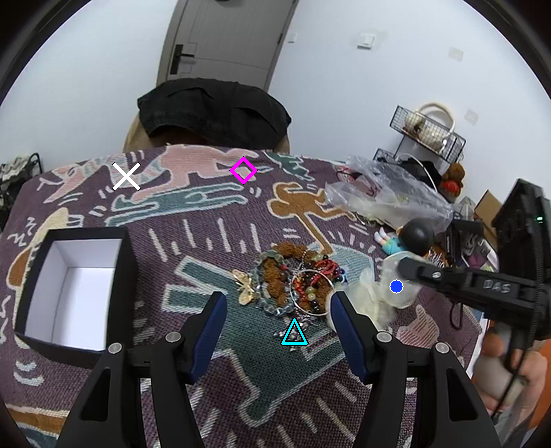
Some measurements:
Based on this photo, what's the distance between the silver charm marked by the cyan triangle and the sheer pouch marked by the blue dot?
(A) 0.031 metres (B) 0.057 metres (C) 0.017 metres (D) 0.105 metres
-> (D) 0.105 metres
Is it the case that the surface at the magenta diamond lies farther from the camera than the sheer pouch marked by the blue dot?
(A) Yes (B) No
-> (A) Yes
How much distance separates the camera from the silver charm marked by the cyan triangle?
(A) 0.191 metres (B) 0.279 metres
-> (A) 0.191 metres
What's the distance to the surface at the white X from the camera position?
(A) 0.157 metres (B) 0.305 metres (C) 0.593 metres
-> (B) 0.305 metres
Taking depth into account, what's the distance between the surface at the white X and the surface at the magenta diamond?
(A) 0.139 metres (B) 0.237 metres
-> (B) 0.237 metres
